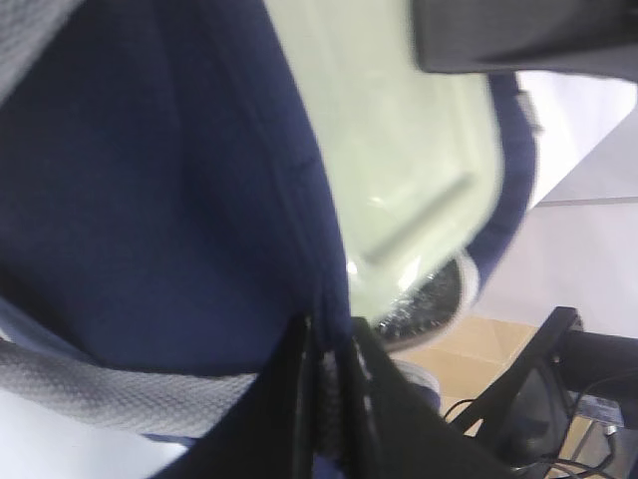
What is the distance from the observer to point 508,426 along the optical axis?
1.791ft

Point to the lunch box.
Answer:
[399,151]

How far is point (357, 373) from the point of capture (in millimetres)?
90

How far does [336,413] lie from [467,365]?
1562 millimetres

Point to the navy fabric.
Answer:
(329,350)

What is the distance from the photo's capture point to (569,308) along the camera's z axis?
592mm

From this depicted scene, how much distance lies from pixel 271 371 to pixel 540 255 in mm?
1064

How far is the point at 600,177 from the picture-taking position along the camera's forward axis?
0.815 meters

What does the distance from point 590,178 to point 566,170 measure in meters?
0.304

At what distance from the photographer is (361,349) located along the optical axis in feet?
0.320

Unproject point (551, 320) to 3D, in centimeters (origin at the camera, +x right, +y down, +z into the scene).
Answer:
(27.6, 11.6, 58.7)

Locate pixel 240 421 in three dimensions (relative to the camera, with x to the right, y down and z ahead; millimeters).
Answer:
(-12, 30, 74)

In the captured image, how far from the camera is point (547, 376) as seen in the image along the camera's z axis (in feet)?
1.819

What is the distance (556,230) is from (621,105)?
337 mm

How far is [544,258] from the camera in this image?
1038 millimetres

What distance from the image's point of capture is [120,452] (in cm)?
28.3

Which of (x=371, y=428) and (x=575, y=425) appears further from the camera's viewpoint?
(x=575, y=425)

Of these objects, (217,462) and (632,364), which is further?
(632,364)
